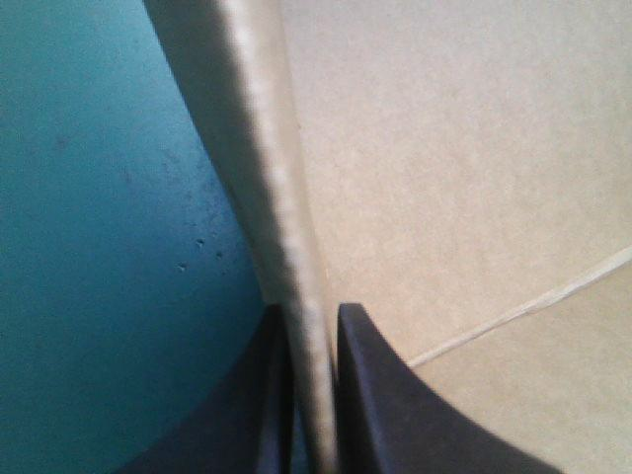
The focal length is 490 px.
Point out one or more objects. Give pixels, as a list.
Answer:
- brown box (444, 147)
- teal-green cover (100, 247)

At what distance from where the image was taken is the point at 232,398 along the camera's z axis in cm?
7.8

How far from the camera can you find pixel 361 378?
8.3 cm

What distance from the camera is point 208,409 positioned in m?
0.08

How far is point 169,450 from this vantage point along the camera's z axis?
0.210 feet

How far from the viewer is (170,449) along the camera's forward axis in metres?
0.06

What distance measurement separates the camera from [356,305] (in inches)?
4.57

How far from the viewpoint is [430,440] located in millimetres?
64

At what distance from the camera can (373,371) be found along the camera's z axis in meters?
0.09
